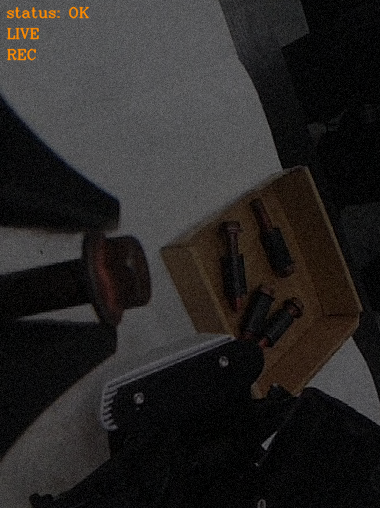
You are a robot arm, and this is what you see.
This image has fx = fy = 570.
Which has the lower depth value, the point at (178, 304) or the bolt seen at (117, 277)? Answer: The bolt seen at (117, 277).
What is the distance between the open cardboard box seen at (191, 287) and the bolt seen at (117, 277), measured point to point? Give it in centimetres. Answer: 30.9 cm.
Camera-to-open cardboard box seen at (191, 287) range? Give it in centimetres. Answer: 42.4 cm.
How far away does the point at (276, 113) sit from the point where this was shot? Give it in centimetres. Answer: 52.8 cm.
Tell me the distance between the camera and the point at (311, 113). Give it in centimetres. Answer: 103.2 cm.
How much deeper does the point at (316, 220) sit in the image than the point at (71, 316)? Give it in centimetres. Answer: 12.2 cm.
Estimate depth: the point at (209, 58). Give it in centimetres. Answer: 47.7 cm.
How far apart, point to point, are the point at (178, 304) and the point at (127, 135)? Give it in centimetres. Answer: 13.1 cm.
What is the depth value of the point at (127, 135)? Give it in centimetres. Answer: 42.2 cm.
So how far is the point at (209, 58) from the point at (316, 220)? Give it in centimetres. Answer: 16.7 cm.
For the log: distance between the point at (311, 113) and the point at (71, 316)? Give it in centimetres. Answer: 77.0 cm.
